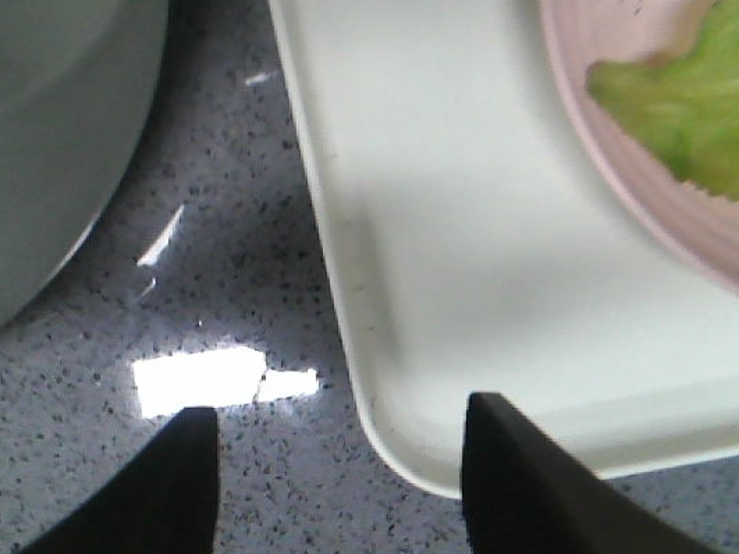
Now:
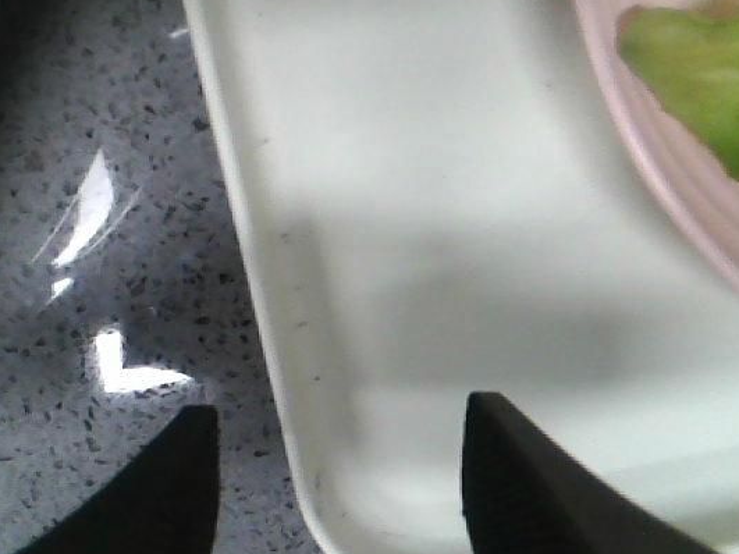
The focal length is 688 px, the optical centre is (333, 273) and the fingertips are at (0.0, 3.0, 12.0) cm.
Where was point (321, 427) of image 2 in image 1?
[374, 364]
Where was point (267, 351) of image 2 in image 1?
[337, 305]
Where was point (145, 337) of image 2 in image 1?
[243, 298]
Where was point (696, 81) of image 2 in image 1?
[647, 112]
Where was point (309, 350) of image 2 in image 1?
[365, 307]
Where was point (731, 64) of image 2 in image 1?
[672, 101]
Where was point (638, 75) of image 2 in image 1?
[602, 108]
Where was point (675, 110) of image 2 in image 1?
[632, 133]
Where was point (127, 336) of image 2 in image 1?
[230, 297]
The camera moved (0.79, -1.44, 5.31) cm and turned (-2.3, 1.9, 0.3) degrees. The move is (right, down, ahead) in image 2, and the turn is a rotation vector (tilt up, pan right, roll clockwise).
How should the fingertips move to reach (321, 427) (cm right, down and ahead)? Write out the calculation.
Match in image 1: (374, 364)
Lens distortion: small
With the camera's turn undone = (374, 364) rotated by (2.3, -1.9, -0.3) degrees = (351, 336)
Parallax in y = 336 - 427 = -91 px
Pixels from centre = 336 - 273 = 63 px
Depth = (focal length * move down - pixels from centre * move ahead) / parallax = (688 * (-1.44) - 63 * 5.31) / (-91) = (-990.72 - 334.53) / (-91) = -1325.25 / (-91) = 14.6 cm
Right of the camera = (x - centre x) * depth / focal length = (321 - 333) * 14.6 / 688 = -0.3 cm
Down from the camera = (y - centre y) * depth / focal length = (427 - 273) * 14.6 / 688 = 3.3 cm
From the fingertips = (right, down, depth) - fingertips = (-0.3, 3.3, 14.6) - (0.0, 3.0, 12.0) = (-0.3, 0.3, 2.6) cm
Between the fingers? no
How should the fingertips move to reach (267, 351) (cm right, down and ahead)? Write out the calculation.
Match in image 1: (337, 305)
Lens distortion: small
With the camera's turn undone = (337, 305) rotated by (2.3, -1.9, -0.3) degrees = (314, 277)
Parallax in y = 277 - 351 = -74 px
Pixels from centre = 277 - 273 = 4 px
Depth = (focal length * move down - pixels from centre * move ahead) / parallax = (688 * (-1.44) - 4 * 5.31) / (-74) = (-990.72 - 21.24) / (-74) = -1011.96 / (-74) = 13.7 cm
Right of the camera = (x - centre x) * depth / focal length = (267 - 333) * 13.7 / 688 = -1.3 cm
Down from the camera = (y - centre y) * depth / focal length = (351 - 273) * 13.7 / 688 = 1.6 cm
From the fingertips = (right, down, depth) - fingertips = (-1.3, 1.6, 13.7) - (0.0, 3.0, 12.0) = (-1.3, -1.4, 1.7) cm
Between the fingers? no
